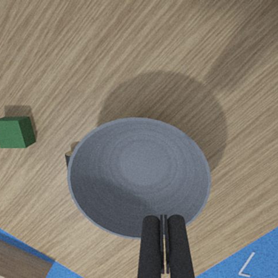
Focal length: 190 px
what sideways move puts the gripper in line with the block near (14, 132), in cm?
Left: 15.9 centimeters.

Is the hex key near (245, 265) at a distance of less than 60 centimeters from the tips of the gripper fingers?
Yes.

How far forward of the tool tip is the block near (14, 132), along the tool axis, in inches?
Roughly 3.9 inches.

